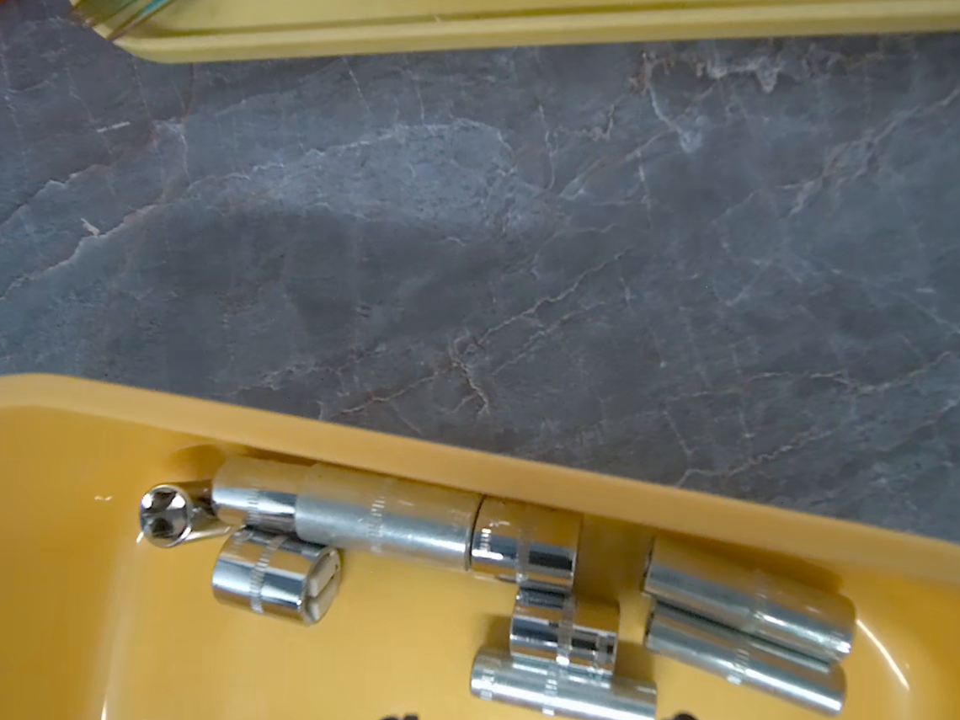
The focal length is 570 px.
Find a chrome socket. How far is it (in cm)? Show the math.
Pixel: (690, 640)
Opposite edges: (647, 625), (844, 694)
Size in pixels = √((844 − 647)² + (694 − 625)²) = 209 px
Real size ≈ 4.7 cm
Distance = focal length × real size ÷ size in pixels = 570 × 4.7 ÷ 209 = 12.8 cm
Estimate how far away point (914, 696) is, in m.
0.134
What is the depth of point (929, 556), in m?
0.081
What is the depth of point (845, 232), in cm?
14.6
